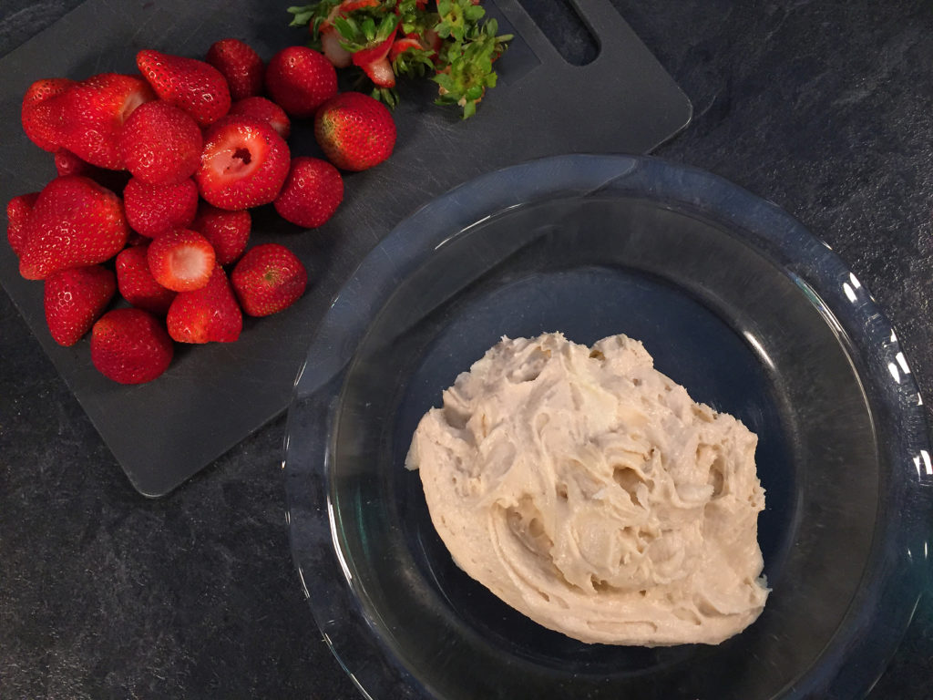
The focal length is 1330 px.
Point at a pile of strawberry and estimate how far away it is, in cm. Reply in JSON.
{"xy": [180, 196], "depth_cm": 53.0}
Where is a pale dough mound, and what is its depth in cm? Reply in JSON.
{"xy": [596, 493], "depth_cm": 46.6}
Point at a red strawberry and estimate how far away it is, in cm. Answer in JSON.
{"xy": [72, 228], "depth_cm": 52.6}
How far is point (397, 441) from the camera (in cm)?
53.7
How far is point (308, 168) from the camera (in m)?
0.545
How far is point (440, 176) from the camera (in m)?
0.569
